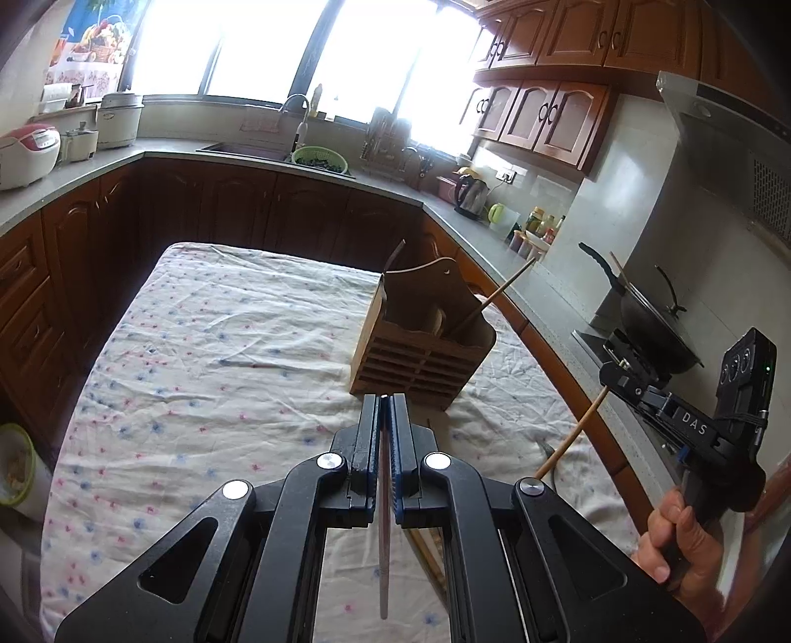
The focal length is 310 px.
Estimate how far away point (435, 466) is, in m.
0.07
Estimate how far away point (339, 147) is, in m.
1.63
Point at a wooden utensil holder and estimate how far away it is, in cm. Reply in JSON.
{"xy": [396, 358], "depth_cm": 35.5}
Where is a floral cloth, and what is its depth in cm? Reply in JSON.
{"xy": [221, 376], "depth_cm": 32.8}
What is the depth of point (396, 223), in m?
1.47
